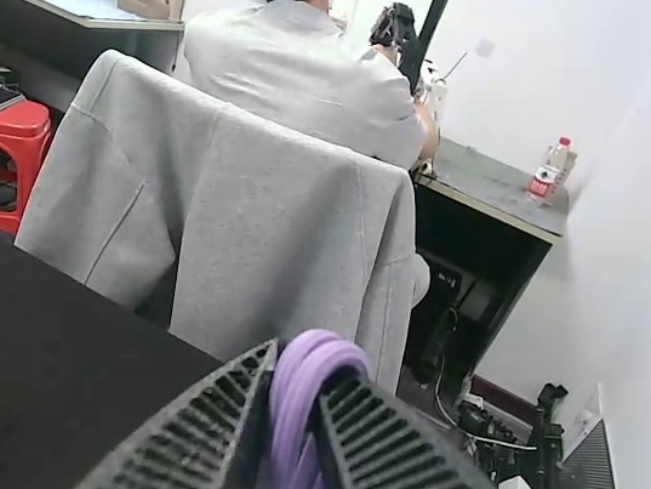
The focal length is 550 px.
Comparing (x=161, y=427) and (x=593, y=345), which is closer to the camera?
(x=161, y=427)

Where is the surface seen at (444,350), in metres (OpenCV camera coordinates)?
(0.463, 0.412, 2.137)

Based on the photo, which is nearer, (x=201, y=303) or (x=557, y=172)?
(x=201, y=303)

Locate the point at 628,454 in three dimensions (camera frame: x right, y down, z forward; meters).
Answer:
(0.700, 0.485, 1.265)

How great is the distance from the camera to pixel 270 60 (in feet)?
2.906

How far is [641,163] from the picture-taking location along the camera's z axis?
5.778ft

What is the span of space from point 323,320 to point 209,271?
0.602ft

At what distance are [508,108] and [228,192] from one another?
1.537 m

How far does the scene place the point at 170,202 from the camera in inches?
32.40

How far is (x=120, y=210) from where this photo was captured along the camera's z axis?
826 mm

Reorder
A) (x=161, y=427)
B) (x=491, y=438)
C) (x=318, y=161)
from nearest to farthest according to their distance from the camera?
(x=161, y=427)
(x=318, y=161)
(x=491, y=438)

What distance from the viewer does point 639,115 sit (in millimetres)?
1848

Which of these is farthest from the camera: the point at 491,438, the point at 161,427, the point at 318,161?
the point at 491,438

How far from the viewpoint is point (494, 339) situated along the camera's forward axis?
2.027 metres

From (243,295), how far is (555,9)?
5.275 ft

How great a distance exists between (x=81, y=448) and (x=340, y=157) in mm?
448

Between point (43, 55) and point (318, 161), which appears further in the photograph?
point (43, 55)

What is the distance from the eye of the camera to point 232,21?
0.936 metres

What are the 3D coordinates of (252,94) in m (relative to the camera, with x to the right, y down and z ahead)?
(-0.116, -0.240, 0.885)

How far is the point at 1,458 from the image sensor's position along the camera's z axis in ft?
1.507

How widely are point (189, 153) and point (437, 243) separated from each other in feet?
4.518

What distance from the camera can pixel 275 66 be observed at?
2.906 ft

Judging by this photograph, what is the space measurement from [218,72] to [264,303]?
1.268 feet
